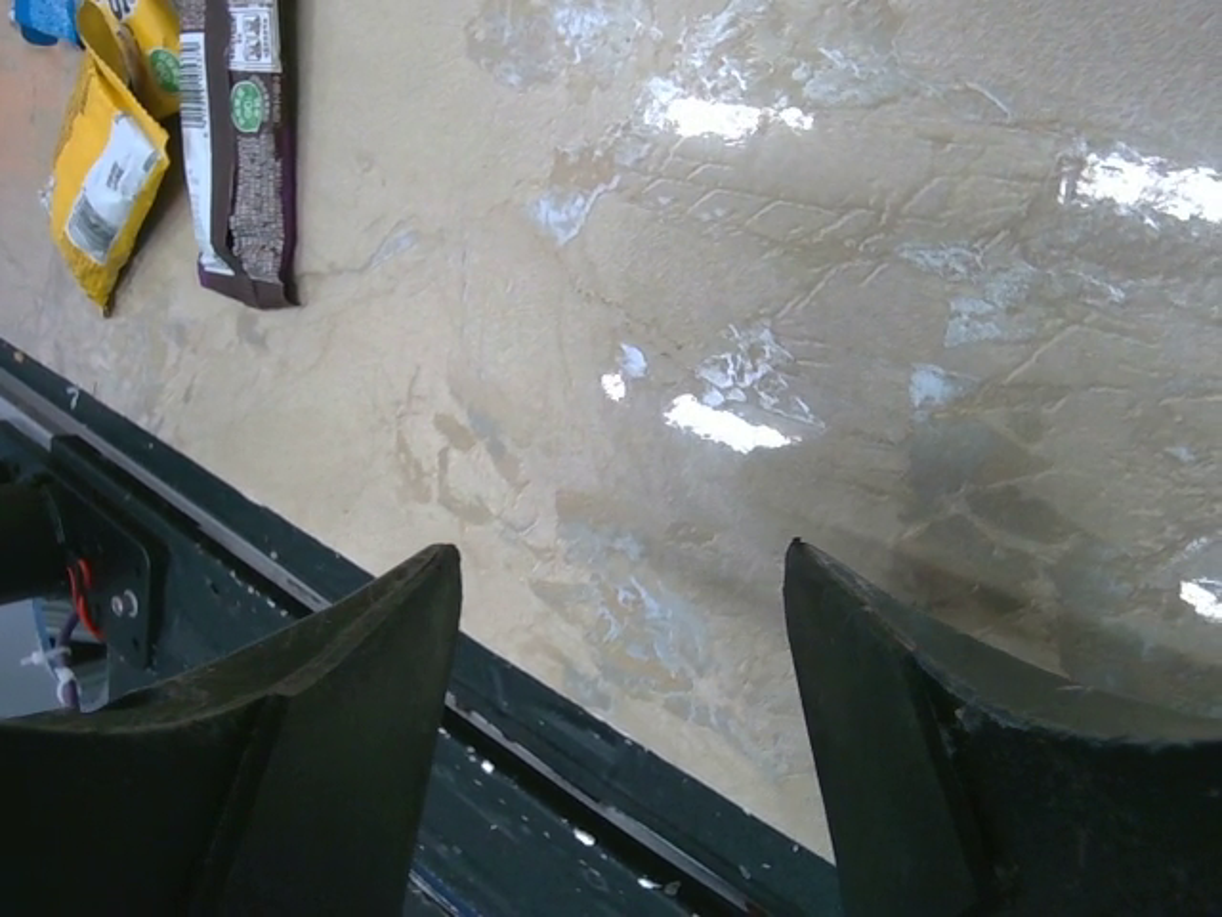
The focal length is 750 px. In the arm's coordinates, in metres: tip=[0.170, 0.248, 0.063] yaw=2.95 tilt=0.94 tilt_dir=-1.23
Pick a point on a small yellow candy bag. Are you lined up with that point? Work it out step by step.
Small yellow candy bag: at (111, 161)
Going straight down, the gripper lands at: (739, 521)
Gap right in the picture ≈ -0.254 m
Gap up in the picture ≈ 0.123 m
Picture right, in the arm's axes = (cos(yaw), sin(yaw)) = (cos(2.95), sin(2.95)) = (-0.982, 0.190)
Picture up, in the arm's axes = (-sin(yaw), cos(yaw)) = (-0.190, -0.982)
Move = gap right × picture right + gap up × picture up = -0.254 × (-0.982, 0.190) + 0.123 × (-0.190, -0.982) = (0.226, -0.169) m
New position = tip + move = (0.170, 0.248) + (0.226, -0.169) = (0.396, 0.079) m
Length of the move = √(0.226² + (-0.169)²) = 0.282 m
Lined up (within 0.02 m)? 0.282 ≥ 0.02, so no
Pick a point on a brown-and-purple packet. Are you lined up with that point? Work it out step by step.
Brown-and-purple packet: at (239, 153)
Going straight down, the gripper lands at: (739, 521)
Gap right in the picture ≈ -0.187 m
Gap up in the picture ≈ 0.118 m
Picture right, in the arm's axes = (cos(yaw), sin(yaw)) = (cos(2.95), sin(2.95)) = (-0.982, 0.190)
Picture up, in the arm's axes = (-sin(yaw), cos(yaw)) = (-0.190, -0.982)
Move = gap right × picture right + gap up × picture up = -0.187 × (-0.982, 0.190) + 0.118 × (-0.190, -0.982) = (0.161, -0.151) m
New position = tip + move = (0.170, 0.248) + (0.161, -0.151) = (0.331, 0.097) m
Length of the move = √(0.161² + (-0.151)²) = 0.221 m
Lined up (within 0.02 m)? 0.221 ≥ 0.02, so no
